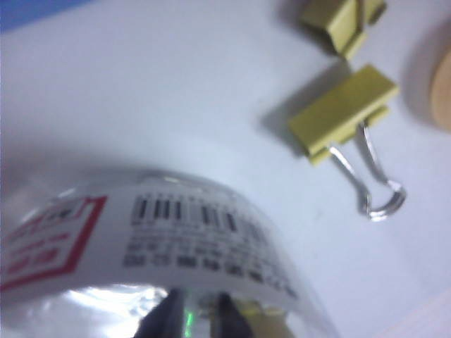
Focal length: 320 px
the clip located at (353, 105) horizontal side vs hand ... Right.
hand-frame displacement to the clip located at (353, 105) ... Right 39 mm, up 55 mm and forward 13 mm.
